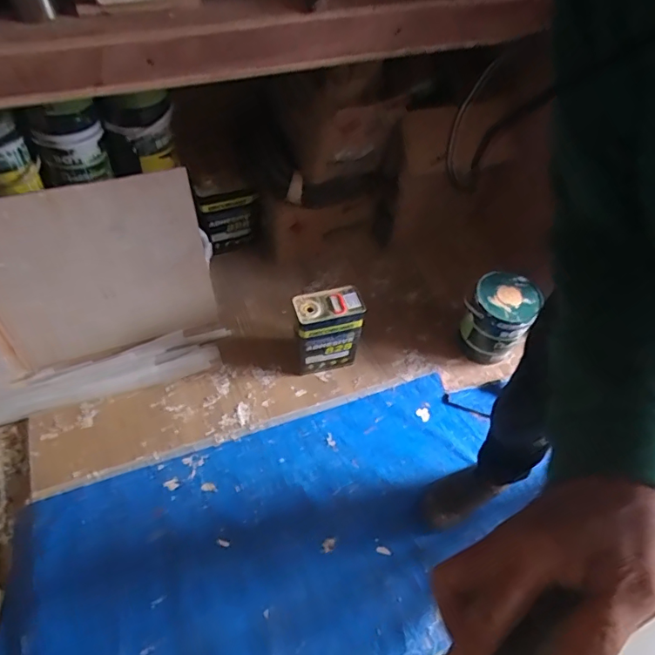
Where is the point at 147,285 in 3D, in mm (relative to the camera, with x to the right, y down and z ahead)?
(-502, -118, 1359)

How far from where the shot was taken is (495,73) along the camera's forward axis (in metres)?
1.306

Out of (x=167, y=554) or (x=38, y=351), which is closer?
(x=167, y=554)

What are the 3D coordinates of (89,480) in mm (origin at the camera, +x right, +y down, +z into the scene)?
(-570, 366, 1164)

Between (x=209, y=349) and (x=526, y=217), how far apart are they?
3.369ft

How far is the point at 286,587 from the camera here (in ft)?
3.473

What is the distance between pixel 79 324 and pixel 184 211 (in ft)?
1.392

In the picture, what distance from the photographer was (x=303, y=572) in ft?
3.532

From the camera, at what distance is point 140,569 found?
3.453ft

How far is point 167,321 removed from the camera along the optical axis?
1497 mm

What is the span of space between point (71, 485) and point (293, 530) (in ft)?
1.762

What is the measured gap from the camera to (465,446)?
1258mm

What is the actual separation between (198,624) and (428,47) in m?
1.298

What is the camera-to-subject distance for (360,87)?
1.285 meters

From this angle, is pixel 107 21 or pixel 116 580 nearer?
pixel 107 21

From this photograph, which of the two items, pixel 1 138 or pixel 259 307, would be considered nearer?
pixel 1 138

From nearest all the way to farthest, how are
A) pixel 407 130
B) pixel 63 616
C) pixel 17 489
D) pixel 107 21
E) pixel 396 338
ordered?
pixel 107 21
pixel 63 616
pixel 17 489
pixel 407 130
pixel 396 338

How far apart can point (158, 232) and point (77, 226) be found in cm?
19.3

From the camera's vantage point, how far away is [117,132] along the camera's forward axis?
133.4 cm

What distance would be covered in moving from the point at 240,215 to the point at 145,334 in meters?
0.491

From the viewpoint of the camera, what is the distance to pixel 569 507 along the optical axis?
272mm

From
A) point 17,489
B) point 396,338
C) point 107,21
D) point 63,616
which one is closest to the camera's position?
point 107,21

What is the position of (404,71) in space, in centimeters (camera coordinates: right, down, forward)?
(19.7, -65.3, 124.4)
